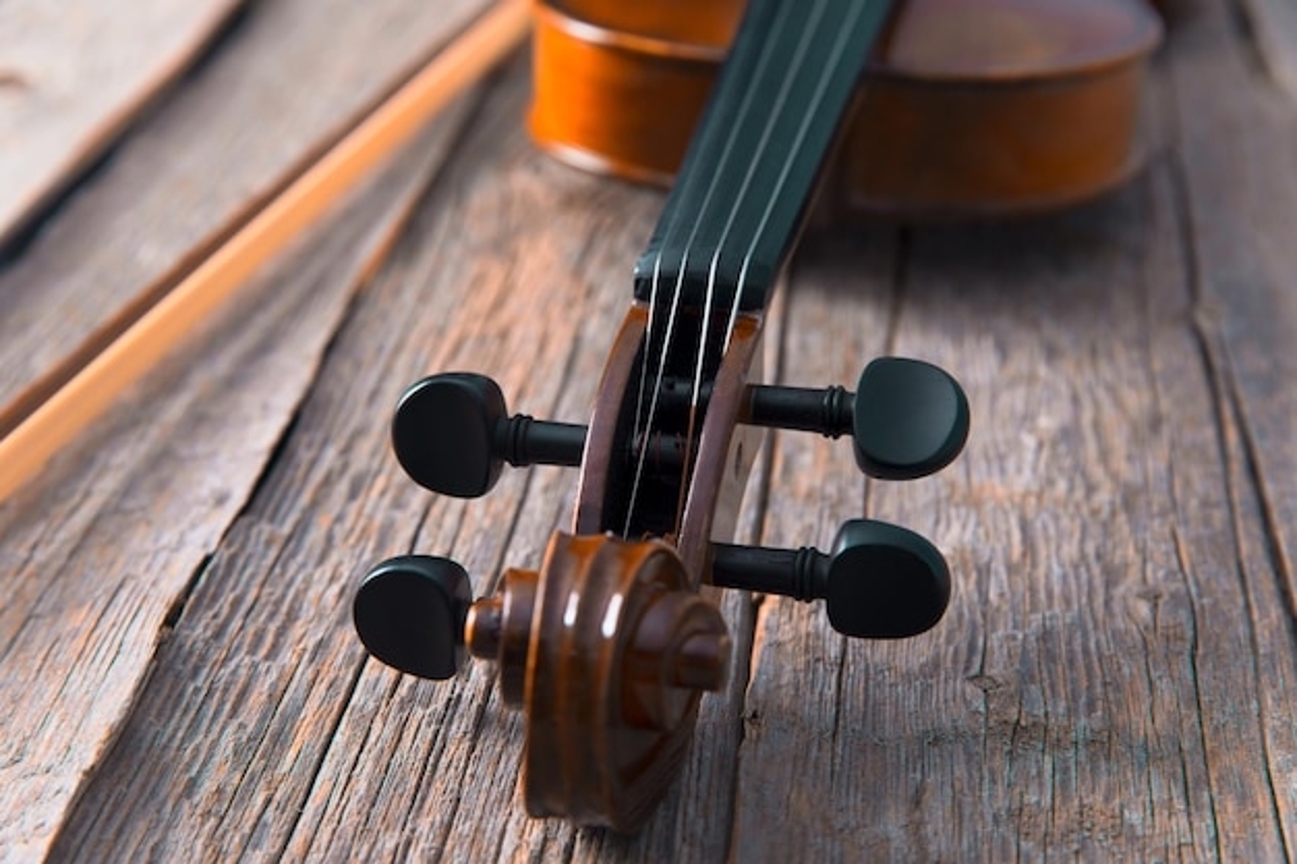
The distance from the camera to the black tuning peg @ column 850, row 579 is 0.435 metres.
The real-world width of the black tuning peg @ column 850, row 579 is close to 0.020 metres.
